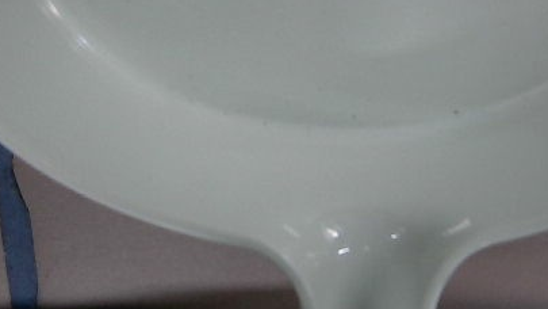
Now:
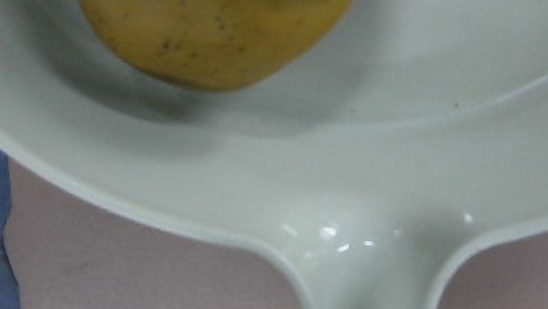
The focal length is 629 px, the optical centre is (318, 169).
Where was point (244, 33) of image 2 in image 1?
moved
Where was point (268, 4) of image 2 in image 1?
moved
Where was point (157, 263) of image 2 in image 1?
hidden
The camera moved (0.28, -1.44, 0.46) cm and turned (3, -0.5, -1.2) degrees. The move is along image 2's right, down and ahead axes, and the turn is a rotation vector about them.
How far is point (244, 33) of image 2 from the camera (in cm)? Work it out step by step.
In image 1: it moved, so can't triangulate
Depth by eye ≈ 13.4 cm
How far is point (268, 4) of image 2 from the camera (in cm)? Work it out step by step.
In image 1: it moved, so can't triangulate
Depth by eye ≈ 13.0 cm
